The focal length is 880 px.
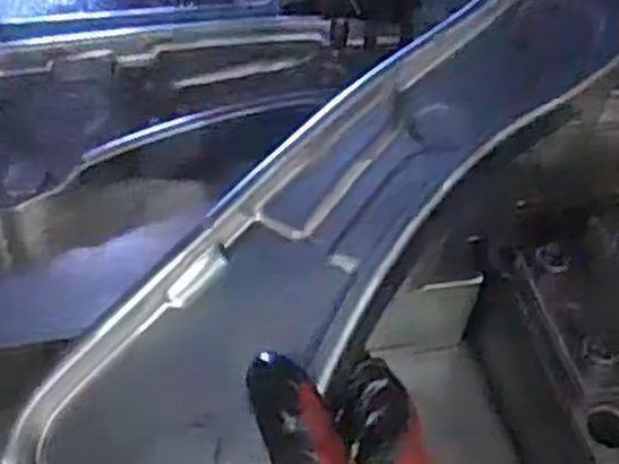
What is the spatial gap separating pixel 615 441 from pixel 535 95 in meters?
0.17

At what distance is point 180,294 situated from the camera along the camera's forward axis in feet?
1.30

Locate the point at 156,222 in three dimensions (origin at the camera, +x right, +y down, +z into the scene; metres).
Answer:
(-0.078, -0.004, 0.450)

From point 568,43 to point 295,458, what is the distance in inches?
9.94

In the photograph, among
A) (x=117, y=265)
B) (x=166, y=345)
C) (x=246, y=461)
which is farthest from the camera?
(x=117, y=265)

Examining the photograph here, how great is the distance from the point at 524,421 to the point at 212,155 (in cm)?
20.0

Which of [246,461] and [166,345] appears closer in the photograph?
[246,461]

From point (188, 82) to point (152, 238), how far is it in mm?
97

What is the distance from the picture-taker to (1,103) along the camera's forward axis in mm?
463

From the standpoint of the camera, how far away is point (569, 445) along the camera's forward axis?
0.38 metres

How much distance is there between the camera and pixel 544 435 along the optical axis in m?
0.40

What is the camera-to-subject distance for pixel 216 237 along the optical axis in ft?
1.33

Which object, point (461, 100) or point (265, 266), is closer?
point (265, 266)

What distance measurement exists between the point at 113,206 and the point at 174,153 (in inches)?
1.59

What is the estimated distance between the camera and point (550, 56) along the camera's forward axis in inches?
17.65

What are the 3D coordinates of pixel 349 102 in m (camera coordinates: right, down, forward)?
(0.018, -0.061, 0.429)

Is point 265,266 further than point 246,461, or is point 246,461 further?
point 265,266

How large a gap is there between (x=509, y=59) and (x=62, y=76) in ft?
0.77

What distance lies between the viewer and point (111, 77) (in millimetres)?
485

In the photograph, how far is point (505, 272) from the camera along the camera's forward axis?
41.8 cm

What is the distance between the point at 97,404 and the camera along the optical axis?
0.37 metres

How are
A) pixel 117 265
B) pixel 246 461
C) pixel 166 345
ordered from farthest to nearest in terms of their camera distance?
pixel 117 265
pixel 166 345
pixel 246 461

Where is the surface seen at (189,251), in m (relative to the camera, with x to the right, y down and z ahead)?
(-0.055, 0.010, 0.404)
